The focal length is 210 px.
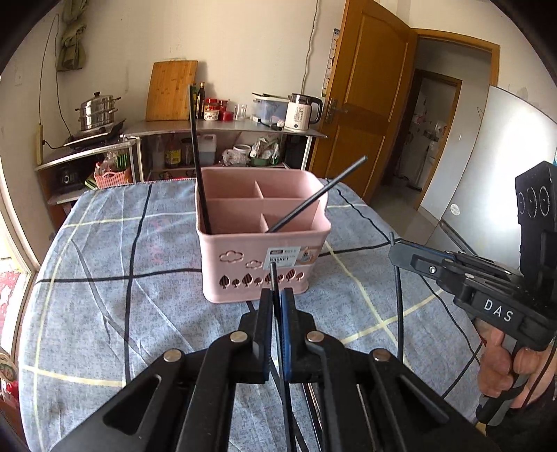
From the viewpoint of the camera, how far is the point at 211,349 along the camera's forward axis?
0.232 ft

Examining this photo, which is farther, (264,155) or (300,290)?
(264,155)

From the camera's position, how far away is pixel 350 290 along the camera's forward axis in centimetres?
30.3

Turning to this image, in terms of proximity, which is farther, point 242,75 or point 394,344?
point 242,75

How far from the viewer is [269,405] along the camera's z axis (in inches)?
6.62

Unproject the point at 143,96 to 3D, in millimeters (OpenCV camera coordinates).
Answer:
(-884, -963, 997)

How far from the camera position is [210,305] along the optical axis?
0.252m

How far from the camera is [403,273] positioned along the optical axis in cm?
35.1

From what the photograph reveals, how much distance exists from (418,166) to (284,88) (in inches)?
122.66

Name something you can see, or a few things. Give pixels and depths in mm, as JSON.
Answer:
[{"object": "table", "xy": [104, 278], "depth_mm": 236}, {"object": "kitchen shelf", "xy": [223, 127], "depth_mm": 1032}, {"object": "wooden door", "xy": [366, 104], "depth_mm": 1238}, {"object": "pink compartmented basket", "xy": [261, 243], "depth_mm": 216}, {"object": "black chopstick", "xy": [274, 276], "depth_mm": 138}, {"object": "kettle", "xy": [301, 111], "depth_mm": 1071}]

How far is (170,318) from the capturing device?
8.77 inches

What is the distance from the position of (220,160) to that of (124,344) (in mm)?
1436

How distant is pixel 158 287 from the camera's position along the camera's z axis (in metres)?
0.253

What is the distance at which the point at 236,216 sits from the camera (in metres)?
0.238

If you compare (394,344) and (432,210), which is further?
(432,210)

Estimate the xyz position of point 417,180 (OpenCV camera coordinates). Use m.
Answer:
(2.662, -1.097, 3.279)

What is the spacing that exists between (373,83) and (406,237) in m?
1.468

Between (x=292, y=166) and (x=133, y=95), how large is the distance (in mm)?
1289
